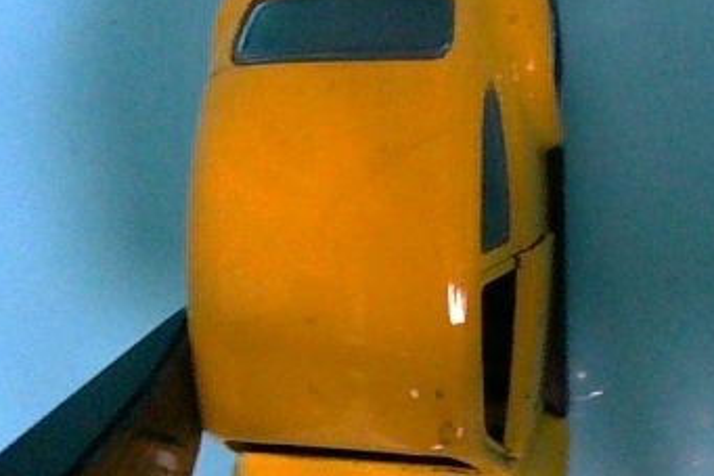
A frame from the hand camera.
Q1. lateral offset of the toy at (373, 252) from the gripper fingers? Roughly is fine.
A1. left 0.02 m

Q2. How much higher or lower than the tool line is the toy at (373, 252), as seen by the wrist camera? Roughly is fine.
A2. up 0.02 m

